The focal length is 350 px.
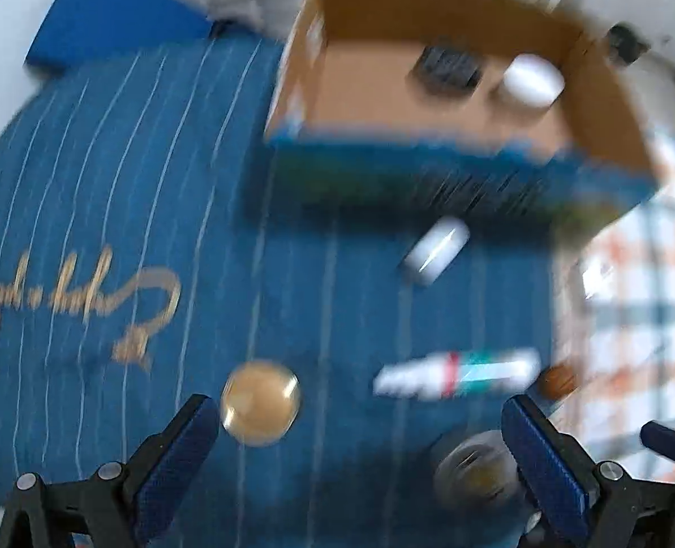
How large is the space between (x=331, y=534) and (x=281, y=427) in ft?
0.38

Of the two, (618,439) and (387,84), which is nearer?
(618,439)

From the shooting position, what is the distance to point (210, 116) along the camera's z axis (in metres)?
0.36

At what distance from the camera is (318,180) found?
26.1cm

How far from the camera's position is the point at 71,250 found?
328mm

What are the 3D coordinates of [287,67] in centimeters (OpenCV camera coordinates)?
(-4.4, -17.4, 25.2)

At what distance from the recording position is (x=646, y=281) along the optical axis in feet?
0.94

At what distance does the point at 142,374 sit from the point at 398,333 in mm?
250

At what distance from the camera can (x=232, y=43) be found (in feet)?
1.30

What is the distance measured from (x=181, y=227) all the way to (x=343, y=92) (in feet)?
0.76

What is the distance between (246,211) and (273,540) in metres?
0.32

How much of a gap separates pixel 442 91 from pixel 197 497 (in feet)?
1.59

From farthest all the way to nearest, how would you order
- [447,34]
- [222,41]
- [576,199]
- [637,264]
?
[222,41] > [447,34] > [637,264] > [576,199]

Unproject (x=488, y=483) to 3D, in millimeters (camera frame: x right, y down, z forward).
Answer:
(111, 156, 207)

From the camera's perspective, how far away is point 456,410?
0.27 metres

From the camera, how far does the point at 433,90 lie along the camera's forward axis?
0.34m

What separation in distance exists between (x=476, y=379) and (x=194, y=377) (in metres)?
0.25

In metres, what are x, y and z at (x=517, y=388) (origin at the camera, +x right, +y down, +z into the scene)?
(0.153, 0.097, 0.256)

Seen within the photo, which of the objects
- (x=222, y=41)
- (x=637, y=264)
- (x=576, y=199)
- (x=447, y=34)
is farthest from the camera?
(x=222, y=41)

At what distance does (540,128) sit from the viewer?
1.109 ft

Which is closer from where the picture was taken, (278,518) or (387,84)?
(278,518)

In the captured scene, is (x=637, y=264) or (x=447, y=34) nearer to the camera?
(x=637, y=264)

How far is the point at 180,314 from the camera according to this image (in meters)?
0.31
